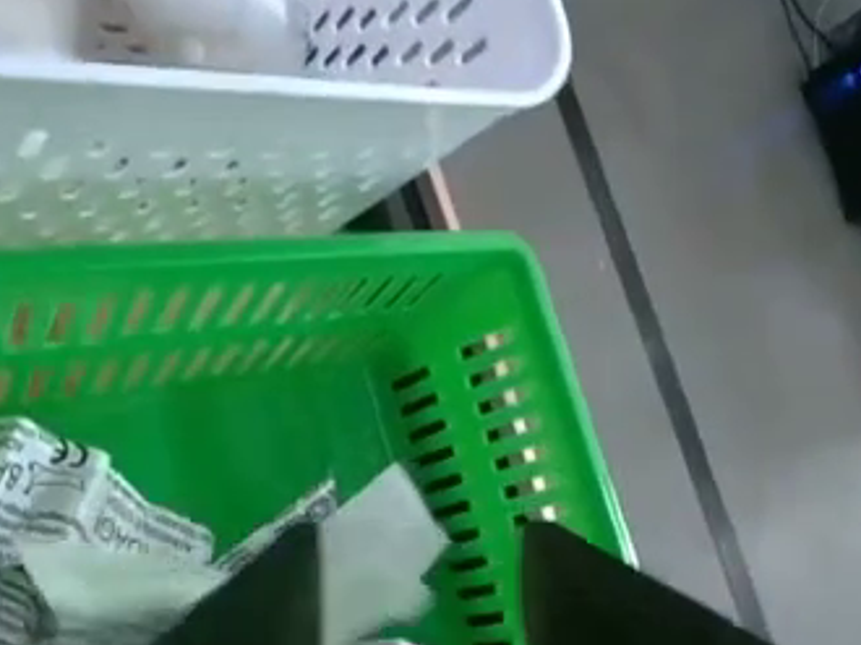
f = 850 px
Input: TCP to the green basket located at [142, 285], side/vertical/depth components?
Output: Left 0.047 meters, then up 0.024 meters, then forward 0.049 meters.
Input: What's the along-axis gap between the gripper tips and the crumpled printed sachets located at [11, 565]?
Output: 0.041 meters.
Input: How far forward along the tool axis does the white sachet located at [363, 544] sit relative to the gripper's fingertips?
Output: 0.063 meters.
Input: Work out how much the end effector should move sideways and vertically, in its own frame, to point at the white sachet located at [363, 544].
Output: Left 0.009 meters, then down 0.035 meters.
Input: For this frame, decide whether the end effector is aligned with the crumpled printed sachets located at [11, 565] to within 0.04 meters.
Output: No.
